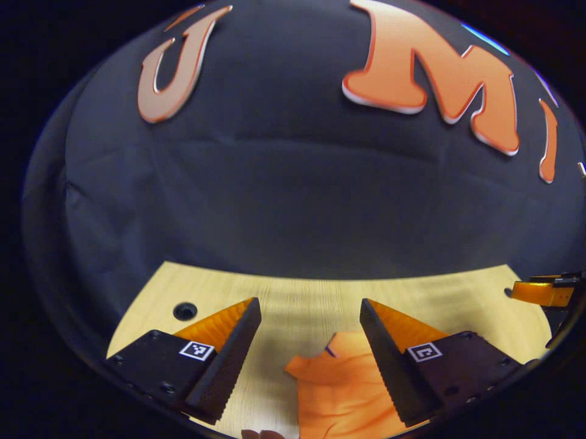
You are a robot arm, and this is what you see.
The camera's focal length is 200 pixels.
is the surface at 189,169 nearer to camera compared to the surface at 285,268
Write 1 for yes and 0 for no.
1
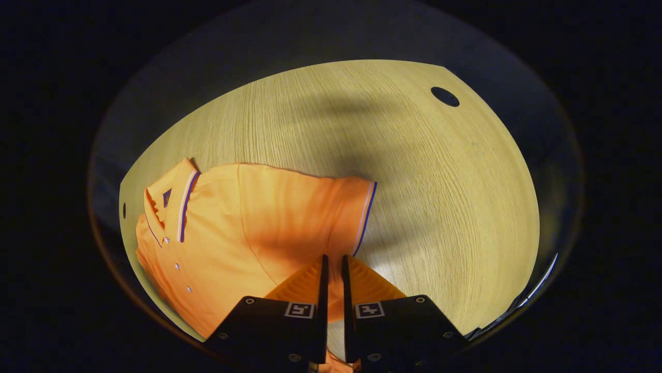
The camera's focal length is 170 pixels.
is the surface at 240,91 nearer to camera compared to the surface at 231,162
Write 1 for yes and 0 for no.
0
